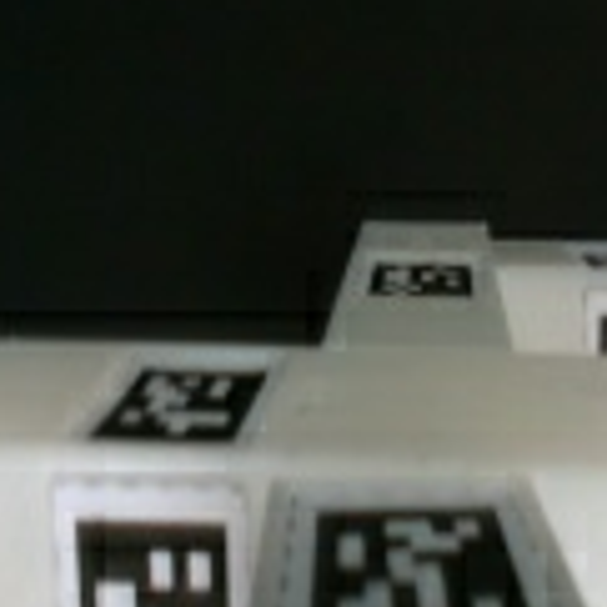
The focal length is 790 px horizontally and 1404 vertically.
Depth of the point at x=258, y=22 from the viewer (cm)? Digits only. 19.1
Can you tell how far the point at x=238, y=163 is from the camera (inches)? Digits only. 7.7
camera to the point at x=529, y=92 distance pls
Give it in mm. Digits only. 182
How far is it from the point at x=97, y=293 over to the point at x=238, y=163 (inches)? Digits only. 1.7
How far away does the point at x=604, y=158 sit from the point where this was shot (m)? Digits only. 0.181
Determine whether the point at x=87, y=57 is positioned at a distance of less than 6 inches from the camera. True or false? False.
